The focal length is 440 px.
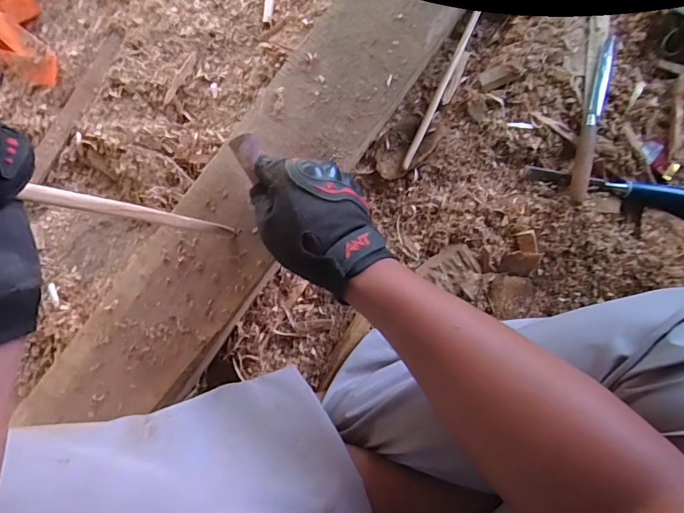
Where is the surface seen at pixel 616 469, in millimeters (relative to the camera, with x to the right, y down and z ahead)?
(154, 120, 233)

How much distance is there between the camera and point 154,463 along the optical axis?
33.1cm

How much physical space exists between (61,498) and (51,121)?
0.465 metres

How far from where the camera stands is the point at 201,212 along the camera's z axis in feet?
1.580

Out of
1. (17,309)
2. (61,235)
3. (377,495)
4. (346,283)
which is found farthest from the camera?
(61,235)

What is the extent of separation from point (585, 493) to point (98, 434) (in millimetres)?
334

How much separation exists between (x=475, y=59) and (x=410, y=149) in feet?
0.506

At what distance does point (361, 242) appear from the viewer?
1.121 ft

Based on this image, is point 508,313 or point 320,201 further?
point 508,313

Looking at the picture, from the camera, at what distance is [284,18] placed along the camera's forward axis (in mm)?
572

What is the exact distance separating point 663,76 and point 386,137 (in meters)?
0.352

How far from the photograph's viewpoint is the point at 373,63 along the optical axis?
1.603 ft

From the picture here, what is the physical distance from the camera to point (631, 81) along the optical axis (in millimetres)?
510

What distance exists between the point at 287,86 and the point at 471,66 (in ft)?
0.770

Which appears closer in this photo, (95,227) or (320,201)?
(320,201)

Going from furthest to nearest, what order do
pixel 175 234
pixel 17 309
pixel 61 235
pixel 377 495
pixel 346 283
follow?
1. pixel 61 235
2. pixel 175 234
3. pixel 377 495
4. pixel 346 283
5. pixel 17 309

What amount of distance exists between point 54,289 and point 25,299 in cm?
33.4

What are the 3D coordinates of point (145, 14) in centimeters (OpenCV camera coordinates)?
(-25.2, -31.2, 58.8)

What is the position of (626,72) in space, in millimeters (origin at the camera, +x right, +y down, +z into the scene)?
(353, -228, 513)

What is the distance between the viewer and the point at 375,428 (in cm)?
40.2

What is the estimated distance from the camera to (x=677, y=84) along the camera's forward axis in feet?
1.639

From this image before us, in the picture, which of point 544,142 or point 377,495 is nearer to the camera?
point 377,495

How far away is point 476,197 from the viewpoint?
1.670 feet
